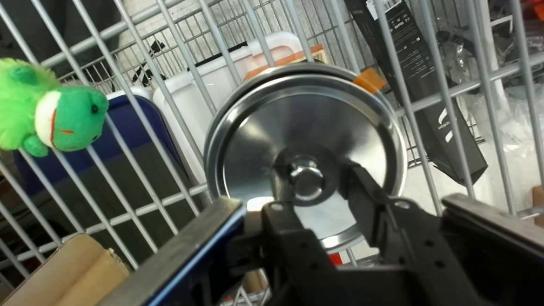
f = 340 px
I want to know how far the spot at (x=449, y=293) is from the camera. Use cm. 7.8 centimeters
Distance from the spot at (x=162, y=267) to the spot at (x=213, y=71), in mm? 545 millimeters
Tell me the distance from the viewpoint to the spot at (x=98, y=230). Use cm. 24.2 centimeters
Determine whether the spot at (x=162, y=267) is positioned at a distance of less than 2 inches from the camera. no
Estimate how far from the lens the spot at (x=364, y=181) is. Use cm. 14.5 centimeters
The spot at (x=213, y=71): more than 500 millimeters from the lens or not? yes
